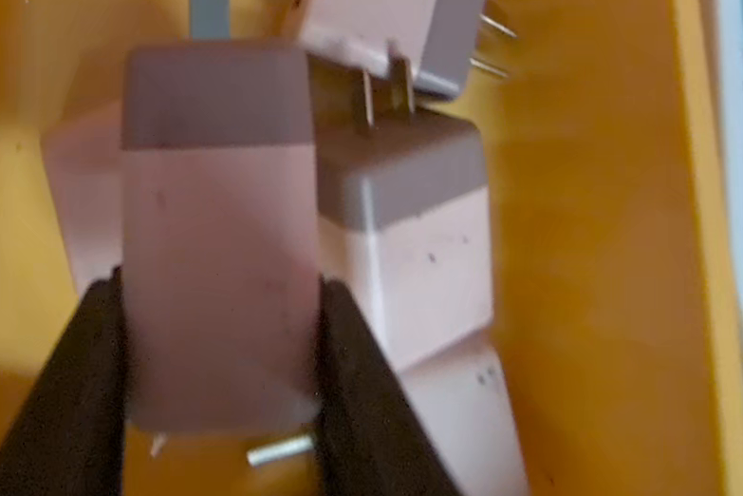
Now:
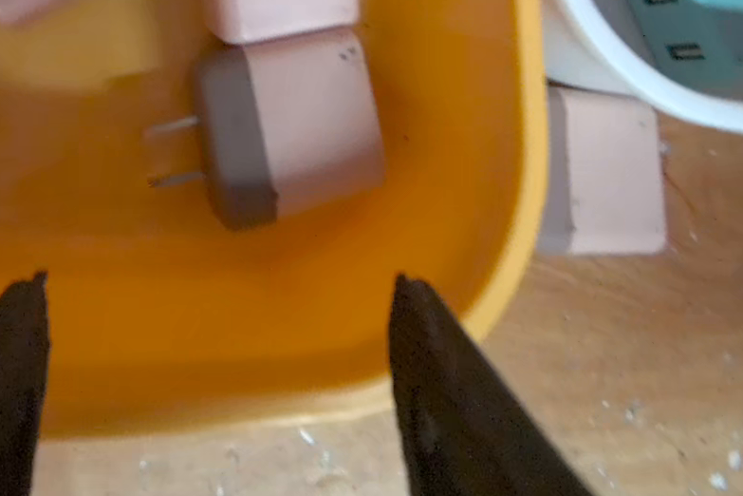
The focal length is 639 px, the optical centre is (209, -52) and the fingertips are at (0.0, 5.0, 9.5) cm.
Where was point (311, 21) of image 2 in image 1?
[448, 336]
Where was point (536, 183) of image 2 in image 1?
out of view
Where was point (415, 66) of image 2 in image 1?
[560, 385]
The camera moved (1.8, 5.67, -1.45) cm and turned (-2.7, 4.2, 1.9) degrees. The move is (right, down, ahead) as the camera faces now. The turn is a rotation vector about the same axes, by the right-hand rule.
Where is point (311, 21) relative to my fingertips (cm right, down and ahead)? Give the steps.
Same point in image 1: (448, 336)
Lens distortion: small
With the camera's turn undone = (448, 336) rotated by (2.7, -4.2, -1.9) degrees = (402, 280)
Disparity in y = 280 - 21 = 259 px
Pixels from centre = 280 - (-52) = 332 px
Depth = (focal length * move down - pixels from centre * move ahead) / disparity = (639 * 5.67 - 332 * (-1.45)) / 259 = (3623.13 - (-481.4)) / 259 = 4104.53 / 259 = 15.8 cm
Right of the camera = (x - centre x) * depth / focal length = (311 - 209) * 15.8 / 639 = 2.5 cm
Down from the camera = (y - centre y) * depth / focal length = (21 - (-52)) * 15.8 / 639 = 1.8 cm
From the fingertips = (right, down, depth) - fingertips = (2.5, 1.8, 15.8) - (0.0, 5.0, 9.5) = (2.5, -3.2, 6.3) cm
Between the fingers? no
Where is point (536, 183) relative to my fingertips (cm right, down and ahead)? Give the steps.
Same point in image 1: out of view, so can't triangulate
Depth ≈ 13.0 cm
Right of the camera ≈ 6.6 cm
Down from the camera ≈ 4.5 cm
From the fingertips = (right, down, depth) - fingertips = (6.6, 4.5, 13.0) - (0.0, 5.0, 9.5) = (6.6, -0.5, 3.5) cm
Between the fingers? no
